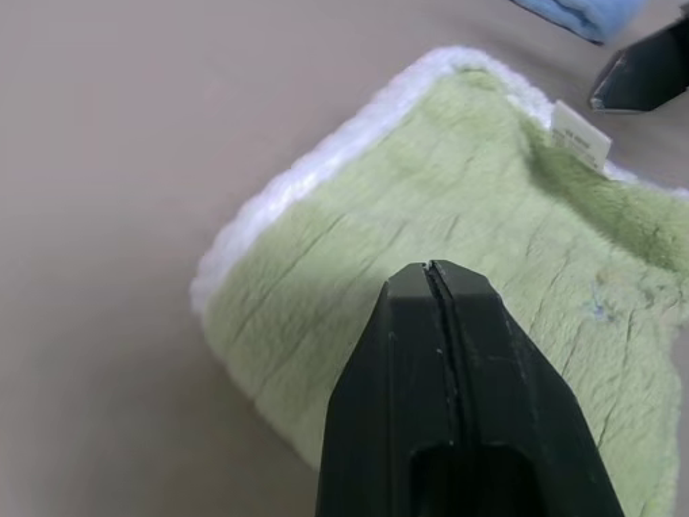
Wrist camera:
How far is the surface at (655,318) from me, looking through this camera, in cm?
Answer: 13.3
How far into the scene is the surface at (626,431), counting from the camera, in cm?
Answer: 10.6
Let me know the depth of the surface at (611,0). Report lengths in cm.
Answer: 38.8
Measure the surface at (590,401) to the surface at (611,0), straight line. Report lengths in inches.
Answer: 15.5
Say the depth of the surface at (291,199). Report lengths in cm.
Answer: 11.9
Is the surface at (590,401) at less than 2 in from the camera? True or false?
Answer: False
